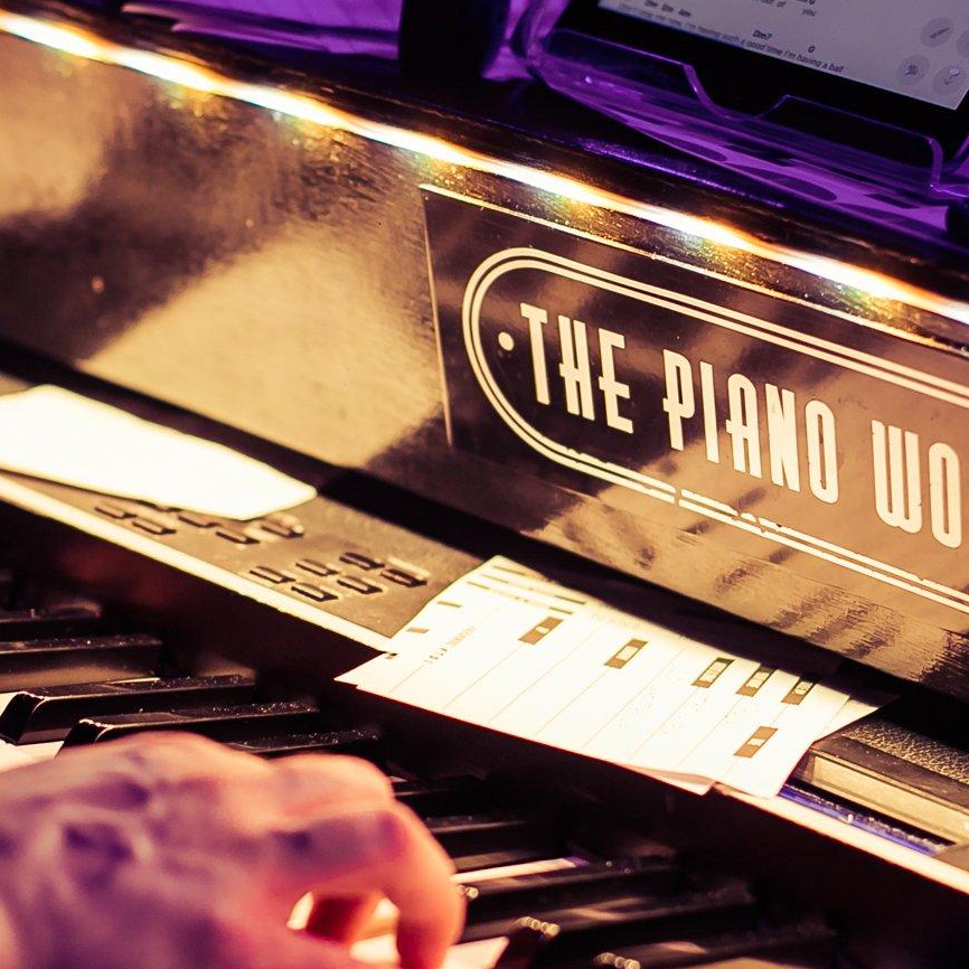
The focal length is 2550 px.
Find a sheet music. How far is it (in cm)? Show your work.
Location: (608, 683)
Edges: (396, 637), (864, 714)
Apparent size = sqrt((864 - 396)**2 + (714 - 637)**2) = 474 px
Real size ~ 15.2 cm
Distance = focal length * real size / apparent size = 2550 * 15.2 / 474 = 81.8 cm
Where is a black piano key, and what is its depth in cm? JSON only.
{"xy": [704, 967], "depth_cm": 73.3}
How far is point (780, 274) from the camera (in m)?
0.784
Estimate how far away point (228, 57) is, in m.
0.915
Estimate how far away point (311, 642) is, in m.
0.849
